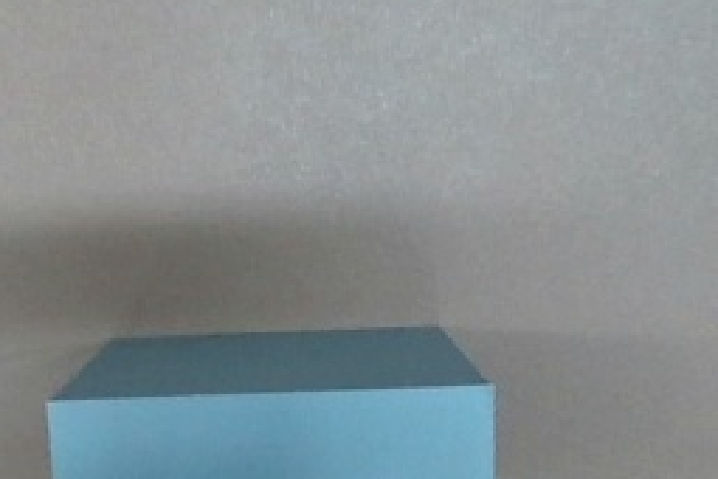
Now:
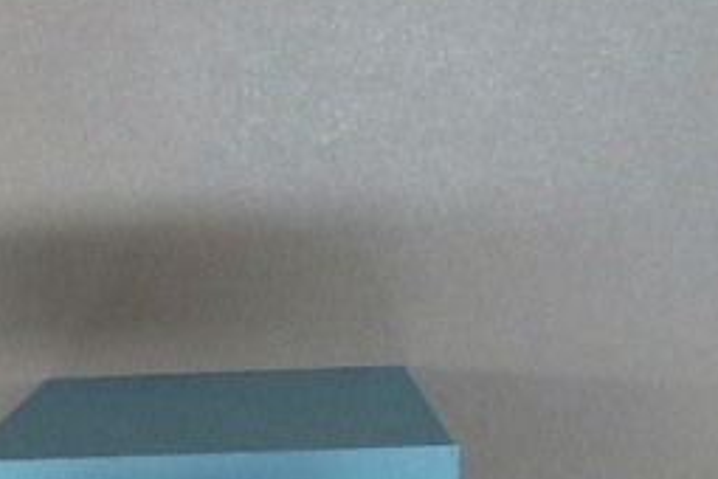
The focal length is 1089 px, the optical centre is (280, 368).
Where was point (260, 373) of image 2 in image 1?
[307, 333]
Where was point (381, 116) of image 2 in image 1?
[419, 97]
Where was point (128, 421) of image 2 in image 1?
[194, 370]
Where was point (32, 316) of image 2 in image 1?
[98, 281]
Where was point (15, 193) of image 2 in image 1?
[84, 167]
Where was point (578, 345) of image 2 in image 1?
[600, 307]
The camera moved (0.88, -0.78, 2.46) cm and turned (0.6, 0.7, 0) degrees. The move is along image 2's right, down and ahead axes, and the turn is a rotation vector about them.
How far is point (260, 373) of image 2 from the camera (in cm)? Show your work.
Match in image 1: (307, 333)
Lens distortion: small
Without the rotation = (307, 333) rotated by (-0.6, -0.7, 0) degrees = (294, 344)
Disparity in x = 294 − 260 = 34 px
Pixels from centre = 294 − 280 = 14 px
Depth = (focal length × move right − pixels from centre × move ahead) ÷ disparity = (1089 × 0.88 − 14 × 2.46) ÷ 34 = (958.32 − 34.44) ÷ 34 = 923.88 ÷ 34 = 27.2 cm
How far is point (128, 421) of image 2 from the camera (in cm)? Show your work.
Match in image 1: (194, 370)
Lens distortion: small
Without the rotation = (194, 370) rotated by (-0.6, -0.7, 0) degrees = (181, 381)
Disparity in x = 181 − 128 = 53 px
Pixels from centre = 181 − 280 = -99 px
Depth = (focal length × move right − pixels from centre × move ahead) ÷ disparity = (1089 × 0.88 − (-99) × 2.46) ÷ 53 = (958.32 − (-243.54)) ÷ 53 = 1201.86 ÷ 53 = 22.7 cm
